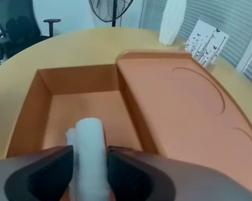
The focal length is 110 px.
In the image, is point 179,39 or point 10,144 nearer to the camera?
point 10,144

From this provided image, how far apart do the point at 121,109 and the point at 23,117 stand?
0.136 metres

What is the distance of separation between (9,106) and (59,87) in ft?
0.338

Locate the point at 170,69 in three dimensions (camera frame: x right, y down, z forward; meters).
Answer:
(0.064, -0.042, 0.165)

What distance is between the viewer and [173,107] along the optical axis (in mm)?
122

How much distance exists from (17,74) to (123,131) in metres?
0.271

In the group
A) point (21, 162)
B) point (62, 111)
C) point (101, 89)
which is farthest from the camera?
point (101, 89)

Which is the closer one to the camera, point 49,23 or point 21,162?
point 21,162

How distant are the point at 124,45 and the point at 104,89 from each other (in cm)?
25.3

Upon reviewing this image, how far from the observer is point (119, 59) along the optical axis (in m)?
0.155

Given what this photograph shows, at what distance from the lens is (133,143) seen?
0.153 metres

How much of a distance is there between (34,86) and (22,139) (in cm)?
7.2

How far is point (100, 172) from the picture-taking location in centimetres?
10.4

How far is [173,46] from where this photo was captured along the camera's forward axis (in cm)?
45.5

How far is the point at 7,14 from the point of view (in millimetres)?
595

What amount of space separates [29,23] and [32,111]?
5.250ft

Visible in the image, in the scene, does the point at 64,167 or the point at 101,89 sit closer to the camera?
the point at 64,167

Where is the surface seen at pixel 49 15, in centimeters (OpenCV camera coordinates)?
(-89.8, -109.7, 100.0)

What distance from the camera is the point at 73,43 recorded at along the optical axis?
334 millimetres

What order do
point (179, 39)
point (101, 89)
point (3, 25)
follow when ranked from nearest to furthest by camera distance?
point (101, 89) < point (179, 39) < point (3, 25)

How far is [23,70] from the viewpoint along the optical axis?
0.652ft

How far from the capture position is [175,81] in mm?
150

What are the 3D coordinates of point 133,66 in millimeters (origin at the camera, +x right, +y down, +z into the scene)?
(12, -44, 152)
